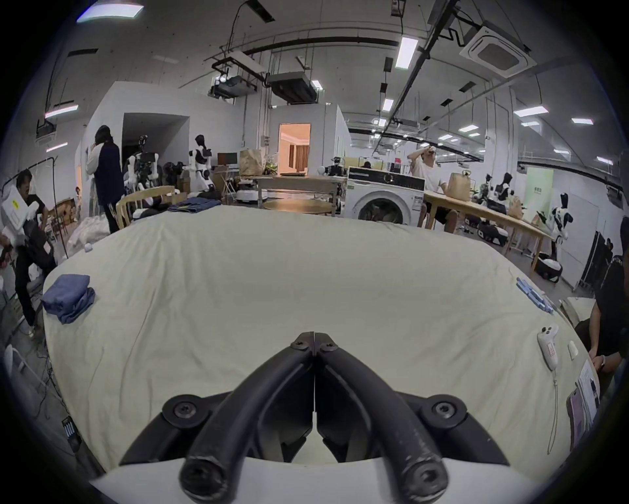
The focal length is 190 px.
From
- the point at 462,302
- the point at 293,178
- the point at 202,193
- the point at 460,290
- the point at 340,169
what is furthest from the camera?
the point at 202,193

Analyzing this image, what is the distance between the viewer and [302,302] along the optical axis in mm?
339

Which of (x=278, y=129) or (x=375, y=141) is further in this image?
(x=375, y=141)

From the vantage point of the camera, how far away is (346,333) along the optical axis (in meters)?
0.275

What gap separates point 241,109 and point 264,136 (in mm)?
1303

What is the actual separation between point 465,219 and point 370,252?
16.930 feet

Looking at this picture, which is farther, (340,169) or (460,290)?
(340,169)

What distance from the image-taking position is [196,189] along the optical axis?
3274mm

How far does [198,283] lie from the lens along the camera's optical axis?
0.353 m

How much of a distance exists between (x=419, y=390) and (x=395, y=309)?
0.172 m

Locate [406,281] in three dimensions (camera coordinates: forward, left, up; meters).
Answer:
(0.425, -0.229, -0.072)

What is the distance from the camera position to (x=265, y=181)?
1.556m

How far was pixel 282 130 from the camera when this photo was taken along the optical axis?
5.694 m

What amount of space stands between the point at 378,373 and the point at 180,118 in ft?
19.110

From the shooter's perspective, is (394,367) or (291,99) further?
(291,99)

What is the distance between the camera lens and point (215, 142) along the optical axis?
428.4 cm

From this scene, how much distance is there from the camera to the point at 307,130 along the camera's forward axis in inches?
217.53

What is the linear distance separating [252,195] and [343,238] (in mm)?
3513

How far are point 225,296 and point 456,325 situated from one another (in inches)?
18.09

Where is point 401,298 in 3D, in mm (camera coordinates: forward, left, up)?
(362, -185, -98)

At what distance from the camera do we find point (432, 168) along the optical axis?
1.789m

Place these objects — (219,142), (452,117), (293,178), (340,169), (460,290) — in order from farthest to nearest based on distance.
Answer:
1. (452,117)
2. (219,142)
3. (340,169)
4. (293,178)
5. (460,290)

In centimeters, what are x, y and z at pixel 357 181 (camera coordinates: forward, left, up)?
(125.3, -31.1, 50.5)
